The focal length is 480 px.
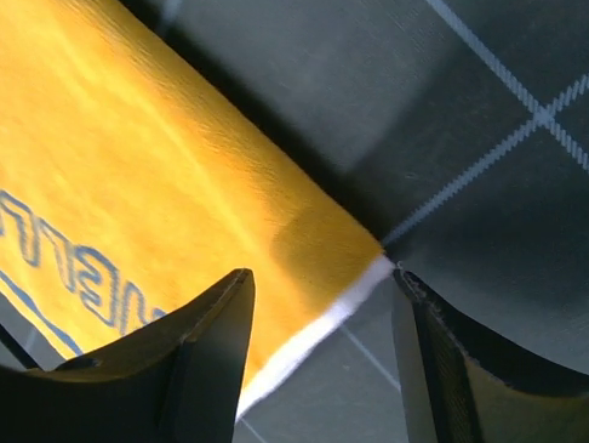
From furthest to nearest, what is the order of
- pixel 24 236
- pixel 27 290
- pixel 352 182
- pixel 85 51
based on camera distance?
pixel 27 290 > pixel 24 236 > pixel 85 51 > pixel 352 182

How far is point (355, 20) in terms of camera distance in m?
0.132

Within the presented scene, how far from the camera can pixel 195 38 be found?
165 mm

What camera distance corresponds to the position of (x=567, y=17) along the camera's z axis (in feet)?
0.344

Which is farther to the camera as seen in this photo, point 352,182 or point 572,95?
point 352,182

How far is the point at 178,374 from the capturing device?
0.078m

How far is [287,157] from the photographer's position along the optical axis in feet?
0.540

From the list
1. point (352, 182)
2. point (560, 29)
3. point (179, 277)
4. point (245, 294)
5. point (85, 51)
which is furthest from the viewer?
point (179, 277)

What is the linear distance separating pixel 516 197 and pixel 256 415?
0.187m

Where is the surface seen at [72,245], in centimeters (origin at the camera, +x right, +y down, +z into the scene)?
(-11.4, 1.3, 25.3)

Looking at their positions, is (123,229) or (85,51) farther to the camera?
(123,229)

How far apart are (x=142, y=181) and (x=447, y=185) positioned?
0.125 m

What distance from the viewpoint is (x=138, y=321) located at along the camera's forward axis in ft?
0.815

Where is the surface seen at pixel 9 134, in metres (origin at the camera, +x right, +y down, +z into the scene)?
(-0.138, -0.042, 0.239)

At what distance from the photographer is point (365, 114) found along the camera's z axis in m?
0.144

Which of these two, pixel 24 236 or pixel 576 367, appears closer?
pixel 576 367

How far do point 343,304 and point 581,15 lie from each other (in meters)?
0.109

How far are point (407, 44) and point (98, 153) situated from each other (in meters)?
0.141

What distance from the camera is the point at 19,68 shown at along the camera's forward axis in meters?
0.211

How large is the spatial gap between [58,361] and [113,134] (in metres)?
0.242

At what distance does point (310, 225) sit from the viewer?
0.533 ft

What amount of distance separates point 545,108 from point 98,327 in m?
0.255

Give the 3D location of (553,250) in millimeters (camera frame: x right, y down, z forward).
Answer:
(74, 8, 130)
